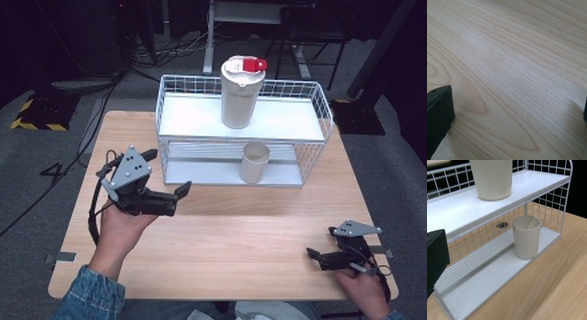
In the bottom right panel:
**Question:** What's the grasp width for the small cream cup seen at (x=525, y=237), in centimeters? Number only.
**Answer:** 6.4

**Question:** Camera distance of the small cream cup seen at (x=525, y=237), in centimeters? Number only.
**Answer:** 36.0

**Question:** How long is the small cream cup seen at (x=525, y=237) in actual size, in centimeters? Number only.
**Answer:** 11.6

